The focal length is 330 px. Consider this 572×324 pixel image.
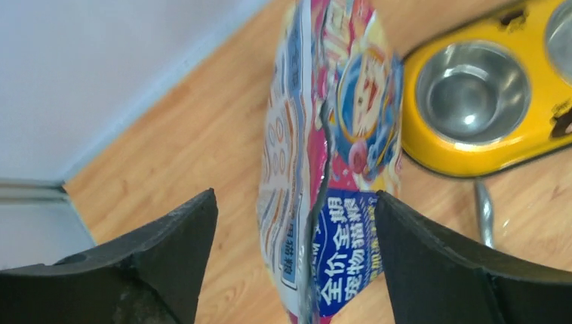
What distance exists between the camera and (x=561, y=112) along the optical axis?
38.2 cm

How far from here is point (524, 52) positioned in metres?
0.40

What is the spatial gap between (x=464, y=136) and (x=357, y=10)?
26.3 centimetres

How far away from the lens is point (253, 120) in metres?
0.52

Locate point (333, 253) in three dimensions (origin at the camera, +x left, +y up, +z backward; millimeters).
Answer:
(-31, -60, -215)

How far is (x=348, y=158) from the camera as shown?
0.26m

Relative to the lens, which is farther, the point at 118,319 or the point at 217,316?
the point at 217,316

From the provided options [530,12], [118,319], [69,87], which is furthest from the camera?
[69,87]

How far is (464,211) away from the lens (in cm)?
43.6

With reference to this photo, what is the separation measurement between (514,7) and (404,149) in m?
0.24

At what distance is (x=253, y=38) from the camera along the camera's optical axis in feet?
1.77

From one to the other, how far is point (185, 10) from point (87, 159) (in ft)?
1.04

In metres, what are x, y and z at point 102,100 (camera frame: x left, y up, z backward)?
(0.291, 0.098, -0.526)

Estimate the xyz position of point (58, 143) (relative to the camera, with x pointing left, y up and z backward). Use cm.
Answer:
(37.1, 3.0, -54.2)

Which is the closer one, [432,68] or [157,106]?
[432,68]

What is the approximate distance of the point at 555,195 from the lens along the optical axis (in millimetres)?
412

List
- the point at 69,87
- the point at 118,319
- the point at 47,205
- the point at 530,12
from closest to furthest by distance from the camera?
the point at 118,319 → the point at 530,12 → the point at 69,87 → the point at 47,205

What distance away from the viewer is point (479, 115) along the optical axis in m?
0.44

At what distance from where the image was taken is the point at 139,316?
0.253 ft

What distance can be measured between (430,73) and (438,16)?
107mm

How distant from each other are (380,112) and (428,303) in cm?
23.6

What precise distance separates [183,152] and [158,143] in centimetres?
5.2

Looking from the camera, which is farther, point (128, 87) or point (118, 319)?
point (128, 87)
